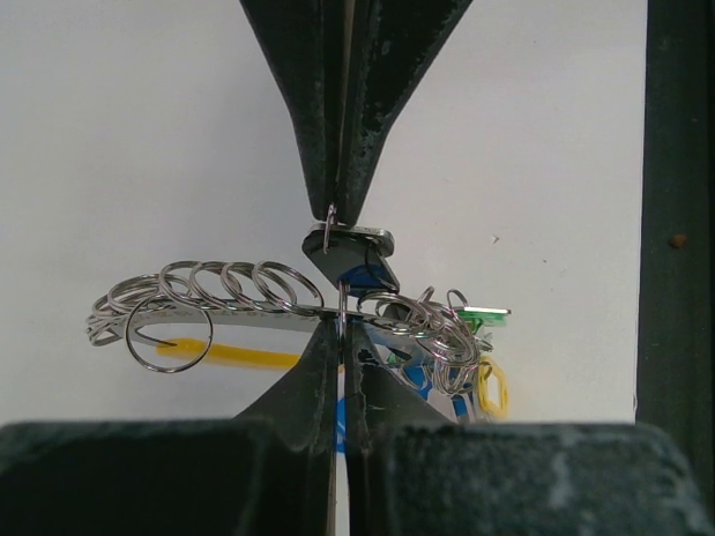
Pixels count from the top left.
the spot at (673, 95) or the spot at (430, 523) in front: The spot at (430, 523).
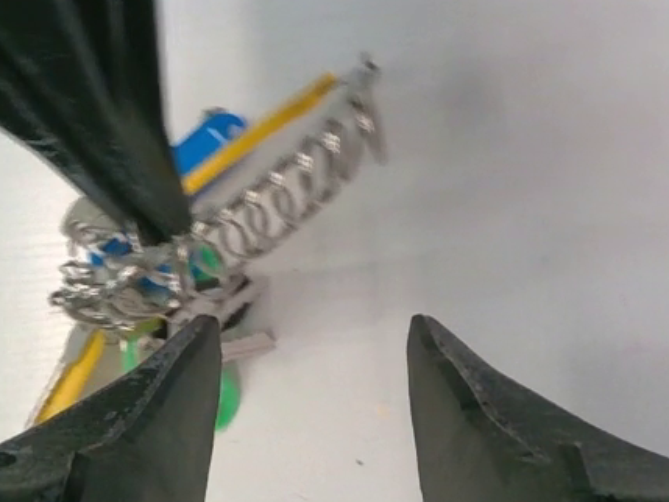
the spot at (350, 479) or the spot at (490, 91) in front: The spot at (350, 479).
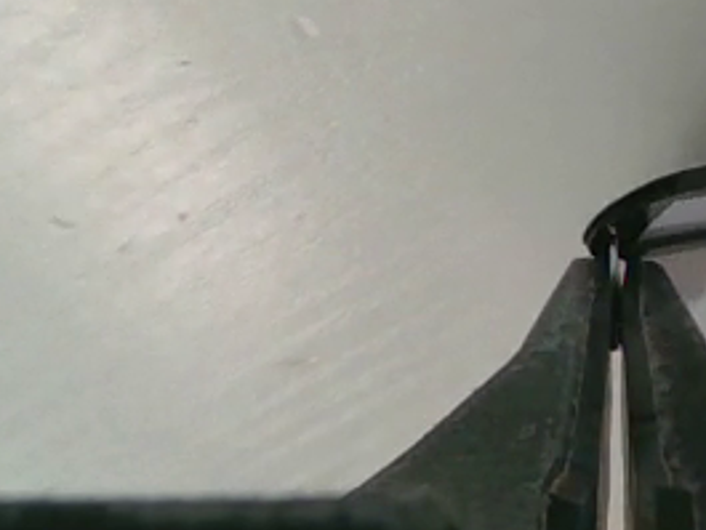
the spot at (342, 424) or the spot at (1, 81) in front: The spot at (1, 81).
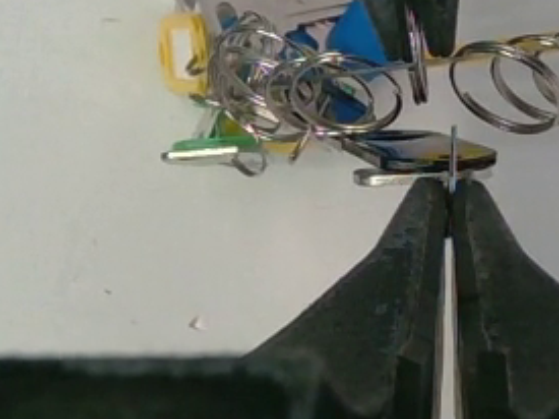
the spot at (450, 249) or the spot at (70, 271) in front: The spot at (450, 249).
